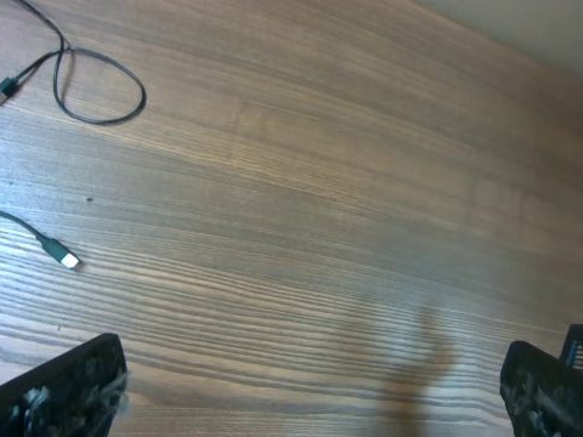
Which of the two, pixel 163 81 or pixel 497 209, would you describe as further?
pixel 497 209

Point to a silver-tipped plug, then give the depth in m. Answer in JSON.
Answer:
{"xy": [68, 260], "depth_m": 0.417}

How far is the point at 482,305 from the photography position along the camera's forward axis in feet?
1.844

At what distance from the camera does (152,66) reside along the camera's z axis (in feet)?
1.618

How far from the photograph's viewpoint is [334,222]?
1.704 ft

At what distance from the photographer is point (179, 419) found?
41.8cm

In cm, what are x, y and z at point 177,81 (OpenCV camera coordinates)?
(-14.0, -16.9, 49.8)

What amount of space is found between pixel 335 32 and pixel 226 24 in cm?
16.4

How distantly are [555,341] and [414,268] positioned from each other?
0.278 meters

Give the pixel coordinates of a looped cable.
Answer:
[100,119]

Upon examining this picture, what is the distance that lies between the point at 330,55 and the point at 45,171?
398mm

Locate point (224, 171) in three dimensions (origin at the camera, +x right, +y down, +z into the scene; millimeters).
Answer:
(-81, -57, 490)

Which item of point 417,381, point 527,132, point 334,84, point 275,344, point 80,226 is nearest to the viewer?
point 80,226

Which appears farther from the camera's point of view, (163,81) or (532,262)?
(532,262)

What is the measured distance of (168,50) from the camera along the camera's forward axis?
1.651 feet

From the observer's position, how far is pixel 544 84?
2.345 feet

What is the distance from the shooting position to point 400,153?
0.576m

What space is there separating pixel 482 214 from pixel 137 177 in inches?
19.54

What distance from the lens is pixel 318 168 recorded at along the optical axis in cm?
53.0
